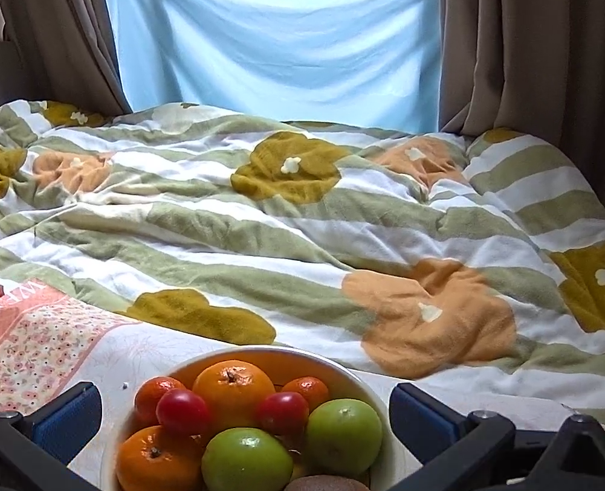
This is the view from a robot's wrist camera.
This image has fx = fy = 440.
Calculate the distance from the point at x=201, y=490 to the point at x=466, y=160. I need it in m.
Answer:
1.065 meters
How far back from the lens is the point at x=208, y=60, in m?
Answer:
1.477 meters
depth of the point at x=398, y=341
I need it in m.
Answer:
0.621 meters
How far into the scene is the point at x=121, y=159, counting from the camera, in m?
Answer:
1.093 meters
